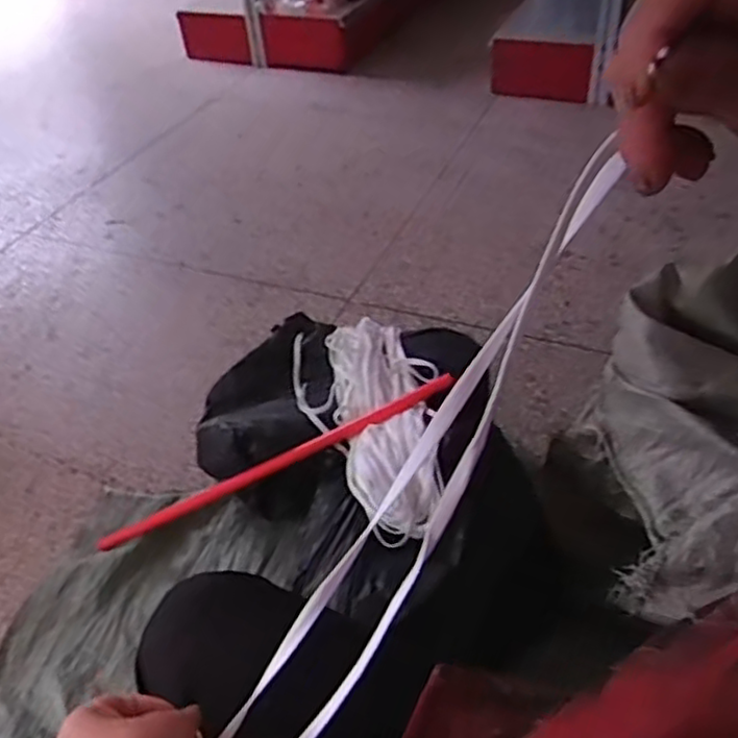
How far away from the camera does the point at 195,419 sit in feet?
4.473

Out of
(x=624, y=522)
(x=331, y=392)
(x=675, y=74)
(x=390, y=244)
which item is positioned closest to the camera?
(x=675, y=74)

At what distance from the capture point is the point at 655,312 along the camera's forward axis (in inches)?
39.69

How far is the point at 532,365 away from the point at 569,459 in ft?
1.230

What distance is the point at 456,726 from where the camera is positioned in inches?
18.54

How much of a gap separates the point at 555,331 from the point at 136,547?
3.033 feet

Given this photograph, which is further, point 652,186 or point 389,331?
point 389,331

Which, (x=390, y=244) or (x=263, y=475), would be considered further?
(x=390, y=244)

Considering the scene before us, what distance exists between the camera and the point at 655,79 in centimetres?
21.5

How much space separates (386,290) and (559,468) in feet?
2.362

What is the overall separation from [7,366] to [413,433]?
3.321 feet

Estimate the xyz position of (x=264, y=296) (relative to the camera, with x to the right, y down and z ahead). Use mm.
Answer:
(-246, -170, 1693)

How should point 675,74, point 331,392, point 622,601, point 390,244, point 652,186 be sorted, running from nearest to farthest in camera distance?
point 675,74
point 652,186
point 622,601
point 331,392
point 390,244

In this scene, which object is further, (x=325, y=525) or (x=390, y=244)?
(x=390, y=244)

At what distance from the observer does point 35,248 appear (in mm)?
1937

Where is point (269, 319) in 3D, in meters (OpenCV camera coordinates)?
(-0.222, -0.110, 1.604)

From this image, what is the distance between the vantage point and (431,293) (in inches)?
64.87

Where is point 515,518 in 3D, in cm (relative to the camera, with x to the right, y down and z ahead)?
(21.8, 22.3, 107.3)

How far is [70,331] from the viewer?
1.642 meters

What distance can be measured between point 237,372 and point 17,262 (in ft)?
3.236

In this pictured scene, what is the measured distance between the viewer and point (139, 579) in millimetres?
1110

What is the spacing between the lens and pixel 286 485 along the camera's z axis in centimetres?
109.2

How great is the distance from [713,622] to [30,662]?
1.009m
